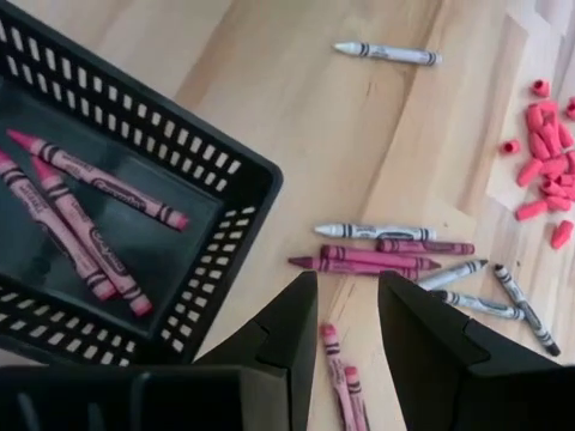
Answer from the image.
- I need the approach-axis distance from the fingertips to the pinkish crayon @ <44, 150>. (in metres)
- approximately 0.088 m
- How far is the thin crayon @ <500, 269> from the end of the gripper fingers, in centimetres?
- approximately 23.0 cm
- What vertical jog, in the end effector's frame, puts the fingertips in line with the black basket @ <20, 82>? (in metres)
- up: 0.052 m
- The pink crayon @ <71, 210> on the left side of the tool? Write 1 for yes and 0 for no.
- 1
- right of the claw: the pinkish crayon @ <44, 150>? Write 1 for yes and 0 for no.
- 0
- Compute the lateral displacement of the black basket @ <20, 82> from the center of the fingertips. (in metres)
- left: 0.155 m
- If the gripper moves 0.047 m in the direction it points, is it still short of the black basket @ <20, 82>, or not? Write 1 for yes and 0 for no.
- 1
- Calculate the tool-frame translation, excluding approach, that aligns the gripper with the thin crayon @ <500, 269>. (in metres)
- right: 0.132 m, down: 0.086 m
